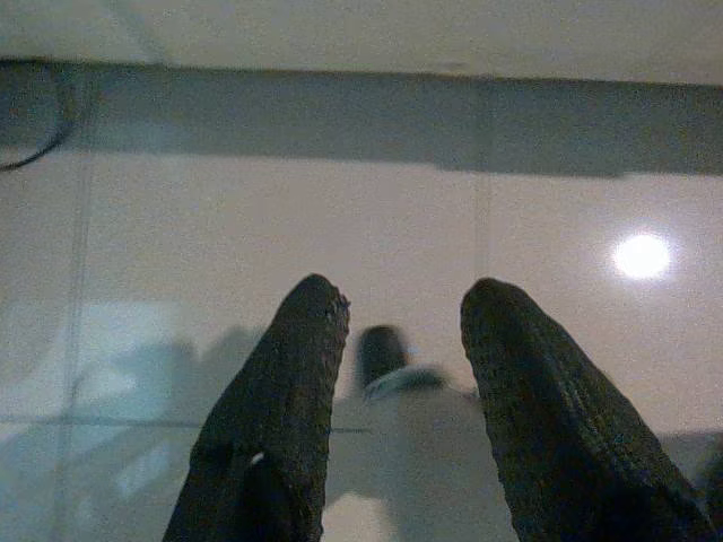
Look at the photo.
estimated depth of pixel (555, 398):
70 mm
camera depth of pixel (511, 385):
75 mm
pixel (511, 300) depth estimate:
83 mm
farther from viewpoint pixel (289, 348) vs pixel (81, 103):
Pixel (81, 103)
depth reading for pixel (302, 399):
68 mm
Euclidean distance pixel (81, 103) to pixel (511, 385):
784 mm
